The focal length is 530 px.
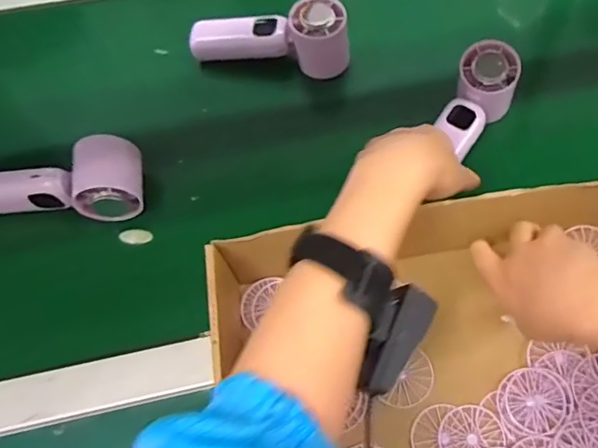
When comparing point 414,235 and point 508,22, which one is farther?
point 508,22

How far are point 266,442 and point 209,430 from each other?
0.94 inches

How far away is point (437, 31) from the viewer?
0.792m

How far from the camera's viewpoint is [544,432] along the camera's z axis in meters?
0.354

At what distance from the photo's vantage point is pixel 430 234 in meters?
0.385

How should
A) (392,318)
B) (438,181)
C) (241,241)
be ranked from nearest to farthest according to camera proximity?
(392,318), (438,181), (241,241)

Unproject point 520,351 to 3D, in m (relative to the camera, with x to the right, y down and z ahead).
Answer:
(0.180, 0.104, 0.396)

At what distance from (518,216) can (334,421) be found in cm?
23.2

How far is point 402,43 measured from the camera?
2.639 feet

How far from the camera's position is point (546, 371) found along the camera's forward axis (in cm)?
37.6

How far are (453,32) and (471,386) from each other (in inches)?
22.53

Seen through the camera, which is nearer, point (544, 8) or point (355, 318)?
point (355, 318)

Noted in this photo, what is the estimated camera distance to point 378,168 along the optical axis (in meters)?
0.339

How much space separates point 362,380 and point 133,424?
0.247m

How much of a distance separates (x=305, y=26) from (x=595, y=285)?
0.365 metres

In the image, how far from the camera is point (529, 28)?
0.747 meters

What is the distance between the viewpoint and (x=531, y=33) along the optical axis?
29.56 inches

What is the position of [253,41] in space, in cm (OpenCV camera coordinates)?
(-3.8, -17.4, 55.4)

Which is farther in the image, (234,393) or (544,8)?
(544,8)

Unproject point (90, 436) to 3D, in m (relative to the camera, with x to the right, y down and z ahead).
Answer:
(-0.160, 0.170, 0.427)

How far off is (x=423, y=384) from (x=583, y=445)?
0.124 m

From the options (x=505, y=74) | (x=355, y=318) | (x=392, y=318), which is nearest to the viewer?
(x=355, y=318)

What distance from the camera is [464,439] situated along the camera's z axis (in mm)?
367
